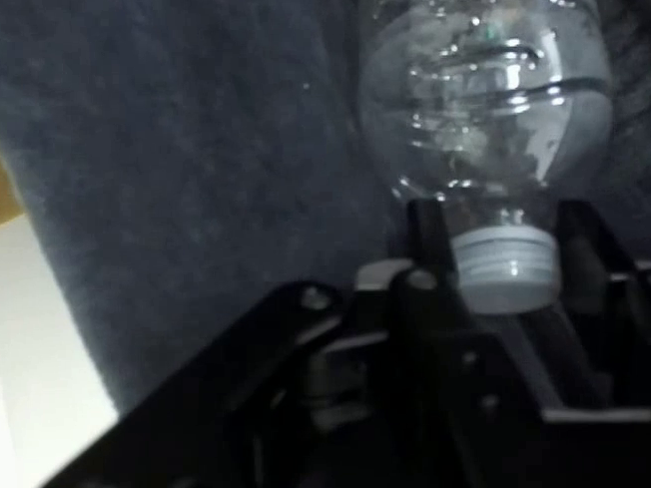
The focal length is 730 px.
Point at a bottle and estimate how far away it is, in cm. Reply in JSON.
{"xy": [484, 100], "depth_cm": 16.1}
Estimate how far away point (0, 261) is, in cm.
149.7
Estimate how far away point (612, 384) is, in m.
0.133
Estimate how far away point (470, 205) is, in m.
0.163
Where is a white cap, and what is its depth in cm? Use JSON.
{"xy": [506, 254], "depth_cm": 15.4}
